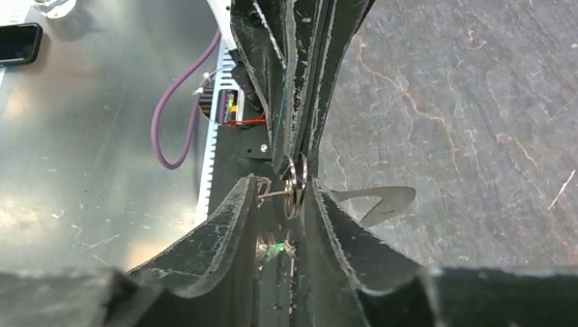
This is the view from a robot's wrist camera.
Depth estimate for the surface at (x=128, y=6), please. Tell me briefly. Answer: Approximately 722 millimetres.
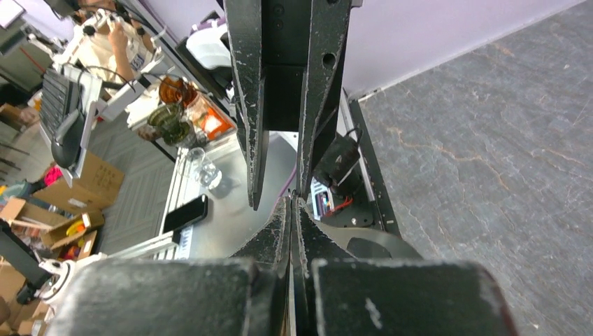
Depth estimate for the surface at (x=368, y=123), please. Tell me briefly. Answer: Approximately 703 millimetres.
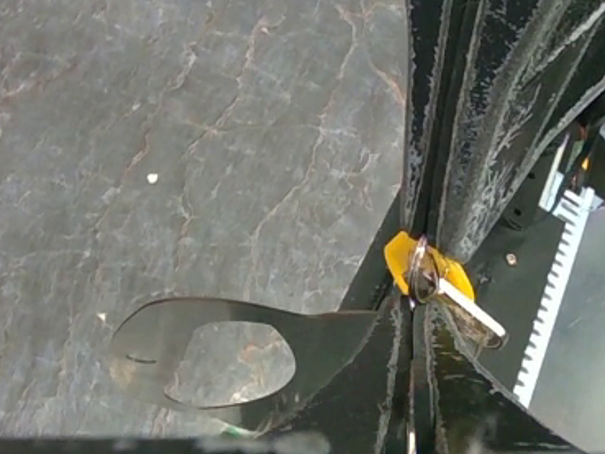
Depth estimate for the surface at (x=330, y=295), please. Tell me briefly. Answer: Approximately 490 millimetres.
